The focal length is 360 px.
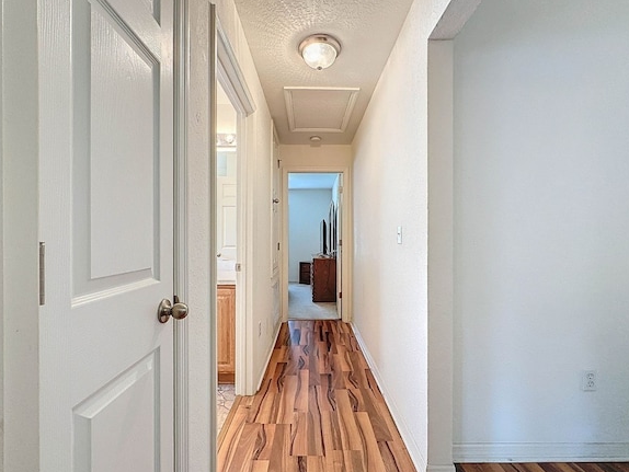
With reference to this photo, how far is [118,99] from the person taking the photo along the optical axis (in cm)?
75

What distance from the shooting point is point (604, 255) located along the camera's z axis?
6.00 feet

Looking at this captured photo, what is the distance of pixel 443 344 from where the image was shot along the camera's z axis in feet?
5.26

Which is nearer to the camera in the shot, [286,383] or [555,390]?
[555,390]

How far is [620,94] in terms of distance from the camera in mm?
1834

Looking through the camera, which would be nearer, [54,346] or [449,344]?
[54,346]

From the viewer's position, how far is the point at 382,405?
2355mm

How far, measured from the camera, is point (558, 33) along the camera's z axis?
1.83 m

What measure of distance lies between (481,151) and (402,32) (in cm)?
85

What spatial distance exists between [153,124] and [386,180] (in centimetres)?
187

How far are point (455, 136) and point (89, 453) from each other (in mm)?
1834

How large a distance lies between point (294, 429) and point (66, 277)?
1782 millimetres

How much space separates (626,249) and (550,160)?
59 cm

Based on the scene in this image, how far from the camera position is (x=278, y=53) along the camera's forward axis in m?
2.37

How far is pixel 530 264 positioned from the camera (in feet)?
5.96

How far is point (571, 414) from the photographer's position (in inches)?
71.8

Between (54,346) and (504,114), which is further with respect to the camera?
(504,114)

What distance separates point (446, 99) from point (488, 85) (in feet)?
1.22

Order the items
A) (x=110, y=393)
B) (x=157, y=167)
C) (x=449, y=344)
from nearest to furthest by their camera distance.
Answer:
(x=110, y=393) → (x=157, y=167) → (x=449, y=344)

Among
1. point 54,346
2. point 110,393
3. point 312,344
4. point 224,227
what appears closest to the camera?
point 54,346

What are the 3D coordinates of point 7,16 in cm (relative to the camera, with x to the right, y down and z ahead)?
(-36, -25, 41)

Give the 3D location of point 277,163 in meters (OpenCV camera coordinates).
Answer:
(-0.42, -0.83, 4.16)

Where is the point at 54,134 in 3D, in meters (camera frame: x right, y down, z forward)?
(-0.42, -0.16, 0.57)
